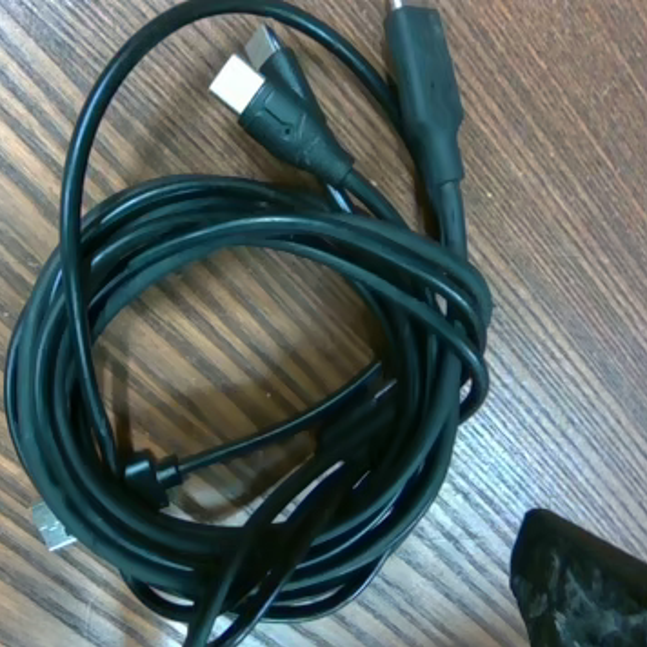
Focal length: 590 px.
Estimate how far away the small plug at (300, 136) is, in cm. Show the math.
Physical size ≈ 3.2 cm
Edges: (220, 72), (346, 173)
Apparent size = √((346 − 220)² + (173 − 72)²) = 161 px
Depth = focal length × physical size ÷ apparent size = 590 × 3.2 ÷ 161 = 11.7 cm
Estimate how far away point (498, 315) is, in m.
0.142
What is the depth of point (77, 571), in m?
0.145
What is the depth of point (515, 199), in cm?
13.5
